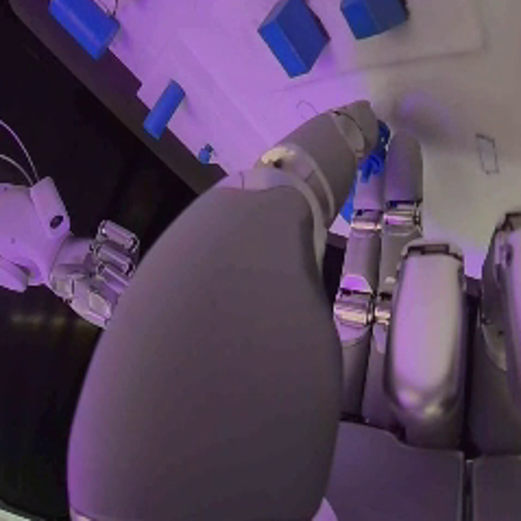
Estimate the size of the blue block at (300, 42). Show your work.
Actual span ≈ 2.2 cm
Opposite edges: (276, 7), (315, 63)
Apparent span = sqrt((315 - 276)^2 + (63 - 7)^2) = 68 px
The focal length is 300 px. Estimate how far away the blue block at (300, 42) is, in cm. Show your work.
Distance from the camera = focal length * actual span / apparent span = 300 * 2.2 / 68 = 9.7 cm
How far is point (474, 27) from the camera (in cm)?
7.2
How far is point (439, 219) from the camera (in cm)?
17.3
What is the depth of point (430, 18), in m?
0.077
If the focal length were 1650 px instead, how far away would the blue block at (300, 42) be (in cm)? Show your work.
Distance from the camera = focal length * actual span / apparent span = 1650 * 2.2 / 68 = 53.4 cm
